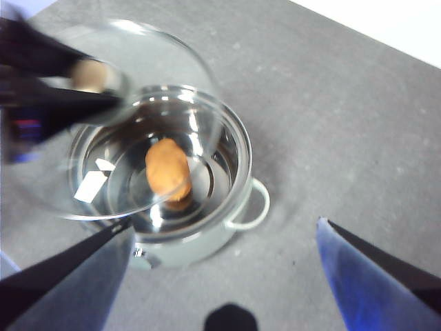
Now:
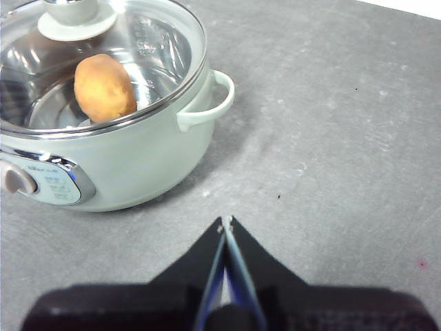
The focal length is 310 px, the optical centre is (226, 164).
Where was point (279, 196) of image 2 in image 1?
[294, 263]
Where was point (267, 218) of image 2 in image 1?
[281, 281]
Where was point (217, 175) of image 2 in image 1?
[247, 236]
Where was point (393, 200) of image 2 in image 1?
hidden
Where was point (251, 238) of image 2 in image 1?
on the gripper
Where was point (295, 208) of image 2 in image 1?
[304, 275]
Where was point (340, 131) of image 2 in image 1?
[353, 206]
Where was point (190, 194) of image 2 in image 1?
[225, 251]
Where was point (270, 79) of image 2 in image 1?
[302, 142]
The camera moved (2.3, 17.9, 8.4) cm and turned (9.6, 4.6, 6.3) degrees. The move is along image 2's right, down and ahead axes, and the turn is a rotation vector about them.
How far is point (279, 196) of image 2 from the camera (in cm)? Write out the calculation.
Same point in image 1: (294, 263)
Lens distortion: small
Without the rotation = (294, 263) rotated by (-9.6, -4.6, -6.3) degrees = (286, 314)
Disparity in y = 314 - 196 = 118 px
Pixels from centre = 314 - 164 = 150 px
Depth = (focal length * move down - pixels from centre * move ahead) / disparity = (310 * 17.9 - 150 * 8.4) / 118 = (5549 - 1260) / 118 = 4289 / 118 = 36.3 cm
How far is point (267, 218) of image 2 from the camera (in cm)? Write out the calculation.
Same point in image 1: (281, 281)
Lens distortion: small
Without the rotation = (281, 281) rotated by (-9.6, -4.6, -6.3) degrees = (275, 337)
Disparity in y = 337 - 218 = 119 px
Pixels from centre = 337 - 164 = 173 px
Depth = (focal length * move down - pixels from centre * move ahead) / disparity = (310 * 17.9 - 173 * 8.4) / 119 = (5549 - 1453.2) / 119 = 4095.8 / 119 = 34.4 cm
